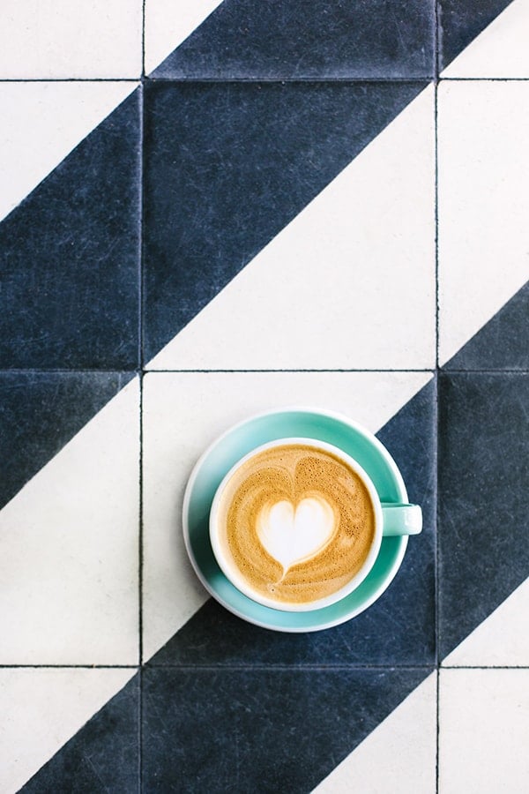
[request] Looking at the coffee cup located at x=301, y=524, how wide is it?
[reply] 11.0 cm
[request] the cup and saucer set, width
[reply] 14.9 cm
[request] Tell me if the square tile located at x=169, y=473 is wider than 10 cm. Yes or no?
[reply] yes
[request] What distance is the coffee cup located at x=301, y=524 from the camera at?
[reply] 82.0 cm
